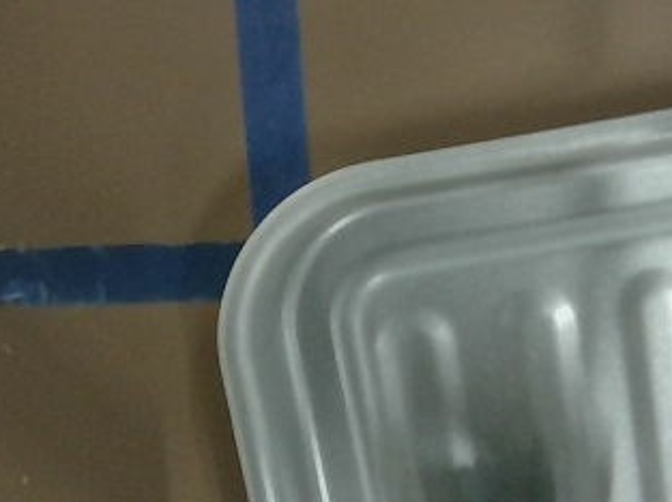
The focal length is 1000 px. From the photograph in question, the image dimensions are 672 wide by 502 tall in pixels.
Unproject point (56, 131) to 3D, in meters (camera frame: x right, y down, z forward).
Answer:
(-0.045, -0.019, 0.165)

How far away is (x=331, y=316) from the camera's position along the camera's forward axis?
165 mm

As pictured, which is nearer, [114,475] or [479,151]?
[479,151]

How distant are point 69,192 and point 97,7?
3.0 cm

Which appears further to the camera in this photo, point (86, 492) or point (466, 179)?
point (86, 492)

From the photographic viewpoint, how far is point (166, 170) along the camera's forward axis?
0.541 feet

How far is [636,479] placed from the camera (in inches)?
6.58

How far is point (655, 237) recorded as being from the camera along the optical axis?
159 millimetres

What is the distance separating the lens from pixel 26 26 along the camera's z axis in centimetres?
16.2

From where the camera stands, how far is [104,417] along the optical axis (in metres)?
0.174

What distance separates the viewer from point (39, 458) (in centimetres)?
17.7

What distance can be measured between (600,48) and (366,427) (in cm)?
7.3

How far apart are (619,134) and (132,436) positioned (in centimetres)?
9.6

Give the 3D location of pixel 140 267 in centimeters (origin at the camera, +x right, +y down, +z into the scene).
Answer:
(-3.2, 0.3, 16.9)

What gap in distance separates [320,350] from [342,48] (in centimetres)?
4.9

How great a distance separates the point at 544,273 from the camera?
0.161m

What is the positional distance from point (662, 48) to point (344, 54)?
1.97 inches

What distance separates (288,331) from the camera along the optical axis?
0.164m

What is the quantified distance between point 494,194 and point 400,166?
0.64 inches

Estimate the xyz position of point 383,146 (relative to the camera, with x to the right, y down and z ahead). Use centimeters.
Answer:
(0.8, -1.7, 16.1)
